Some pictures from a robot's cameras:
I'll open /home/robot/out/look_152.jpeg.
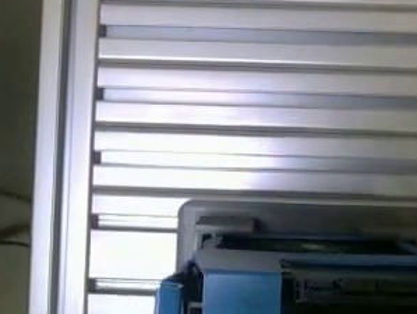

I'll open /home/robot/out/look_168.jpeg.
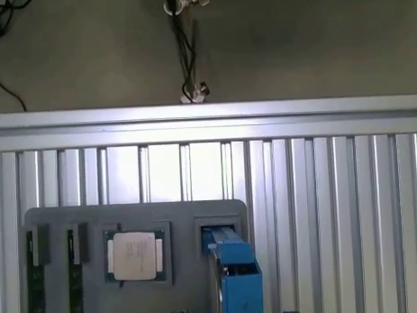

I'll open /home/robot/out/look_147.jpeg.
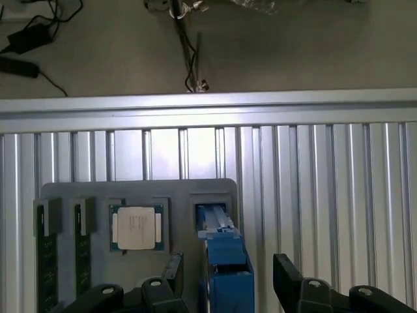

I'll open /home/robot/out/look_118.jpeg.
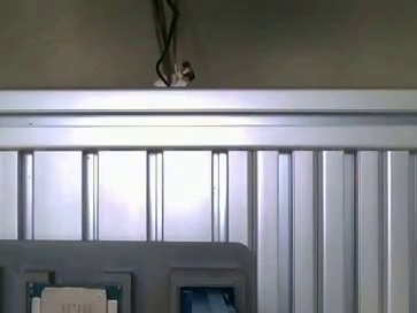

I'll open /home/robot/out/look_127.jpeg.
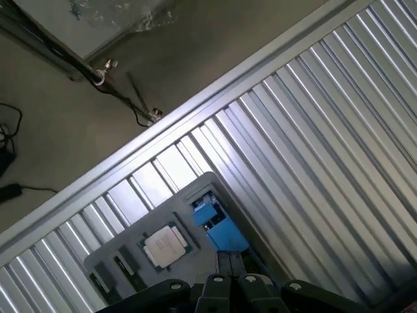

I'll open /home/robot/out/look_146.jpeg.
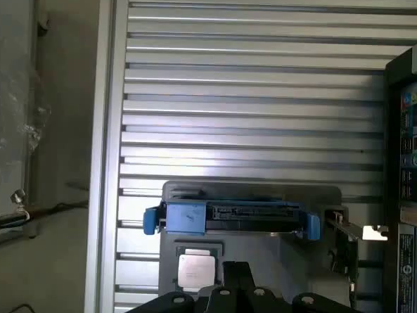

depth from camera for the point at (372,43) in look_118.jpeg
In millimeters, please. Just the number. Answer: 1180
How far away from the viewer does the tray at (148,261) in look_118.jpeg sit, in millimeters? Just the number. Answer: 259
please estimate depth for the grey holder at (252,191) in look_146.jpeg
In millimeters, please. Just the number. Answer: 331
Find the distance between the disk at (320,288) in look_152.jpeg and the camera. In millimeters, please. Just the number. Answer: 183
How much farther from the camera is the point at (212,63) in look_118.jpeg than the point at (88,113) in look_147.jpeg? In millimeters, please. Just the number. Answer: 865
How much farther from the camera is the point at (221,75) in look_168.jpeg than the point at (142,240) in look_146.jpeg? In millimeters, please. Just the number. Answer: 864
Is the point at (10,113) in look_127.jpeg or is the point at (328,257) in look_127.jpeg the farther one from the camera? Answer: point at (10,113) in look_127.jpeg
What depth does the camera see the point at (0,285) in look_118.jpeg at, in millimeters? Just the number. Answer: 252
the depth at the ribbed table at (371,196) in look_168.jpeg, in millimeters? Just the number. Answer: 335
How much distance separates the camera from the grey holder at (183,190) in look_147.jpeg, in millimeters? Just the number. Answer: 266
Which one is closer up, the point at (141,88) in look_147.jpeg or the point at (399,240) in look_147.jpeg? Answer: point at (399,240) in look_147.jpeg
